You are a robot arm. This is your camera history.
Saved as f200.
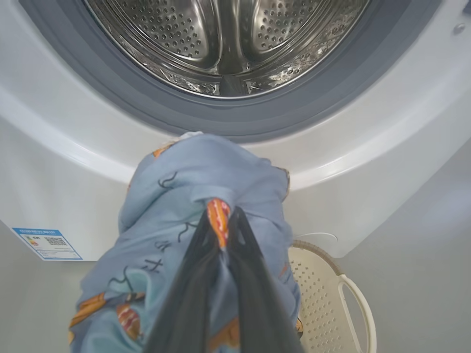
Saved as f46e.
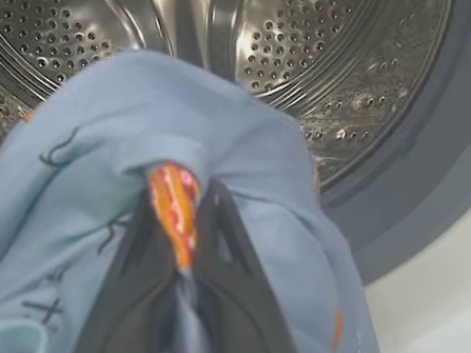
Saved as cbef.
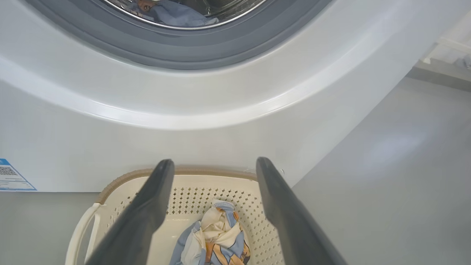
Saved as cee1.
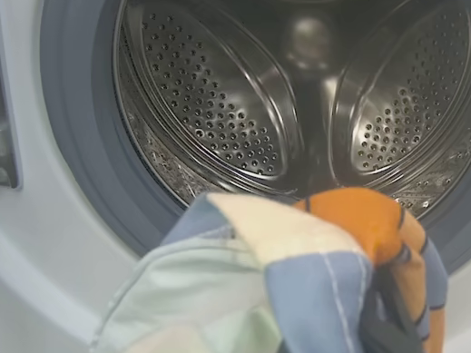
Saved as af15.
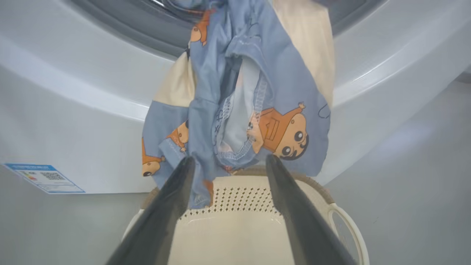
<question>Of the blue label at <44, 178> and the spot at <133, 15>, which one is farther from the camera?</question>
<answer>blue label at <44, 178></answer>
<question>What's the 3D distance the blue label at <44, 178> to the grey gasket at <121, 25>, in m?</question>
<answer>0.290</answer>
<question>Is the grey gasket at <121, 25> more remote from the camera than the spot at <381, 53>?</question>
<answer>No.</answer>
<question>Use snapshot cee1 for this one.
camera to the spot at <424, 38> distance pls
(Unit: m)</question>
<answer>0.561</answer>
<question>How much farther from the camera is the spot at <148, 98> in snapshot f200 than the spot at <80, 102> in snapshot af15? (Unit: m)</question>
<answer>0.056</answer>
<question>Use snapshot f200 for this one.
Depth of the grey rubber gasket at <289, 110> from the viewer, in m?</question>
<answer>0.252</answer>
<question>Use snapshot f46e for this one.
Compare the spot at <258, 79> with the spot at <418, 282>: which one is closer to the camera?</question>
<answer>spot at <418, 282></answer>
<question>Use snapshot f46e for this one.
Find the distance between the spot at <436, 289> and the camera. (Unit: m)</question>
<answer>0.324</answer>
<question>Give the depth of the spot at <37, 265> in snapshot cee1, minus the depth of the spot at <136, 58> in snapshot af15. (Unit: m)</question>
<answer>0.202</answer>
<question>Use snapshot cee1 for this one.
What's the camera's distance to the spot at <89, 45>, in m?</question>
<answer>0.291</answer>
